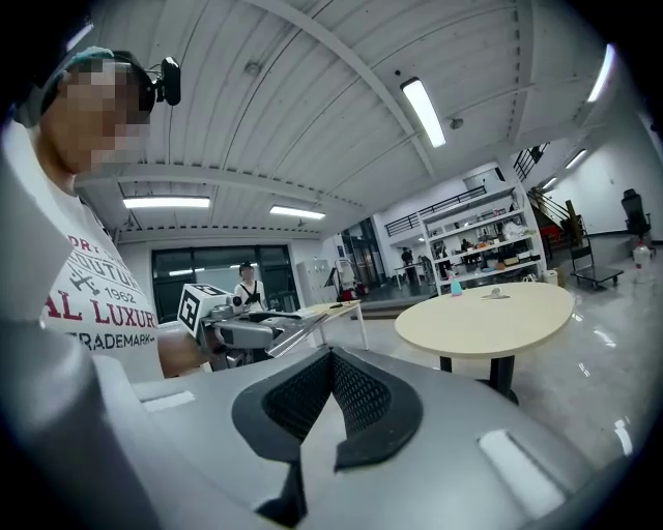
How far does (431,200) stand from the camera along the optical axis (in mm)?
4942

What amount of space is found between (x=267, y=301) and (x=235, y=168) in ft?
10.190

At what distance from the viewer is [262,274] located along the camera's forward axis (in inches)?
153.26

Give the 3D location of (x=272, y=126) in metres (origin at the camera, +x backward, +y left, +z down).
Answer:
(-1.323, 0.651, -1.517)

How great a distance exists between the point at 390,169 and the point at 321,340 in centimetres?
348.1

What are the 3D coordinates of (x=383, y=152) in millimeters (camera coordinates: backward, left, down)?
(-2082, -806, -1763)

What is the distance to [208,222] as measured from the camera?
2.682 m

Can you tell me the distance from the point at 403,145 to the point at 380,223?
3.635 metres

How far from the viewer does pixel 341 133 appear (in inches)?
64.26

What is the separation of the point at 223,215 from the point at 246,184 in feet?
4.066

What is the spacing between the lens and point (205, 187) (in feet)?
5.953

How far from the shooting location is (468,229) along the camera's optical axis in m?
2.101

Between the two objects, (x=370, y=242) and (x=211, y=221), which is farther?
(x=370, y=242)

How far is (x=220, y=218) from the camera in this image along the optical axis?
2.733 meters

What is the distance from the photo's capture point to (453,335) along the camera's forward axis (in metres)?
0.492

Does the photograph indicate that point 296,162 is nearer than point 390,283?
Yes

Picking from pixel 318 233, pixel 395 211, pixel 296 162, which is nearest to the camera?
pixel 296 162
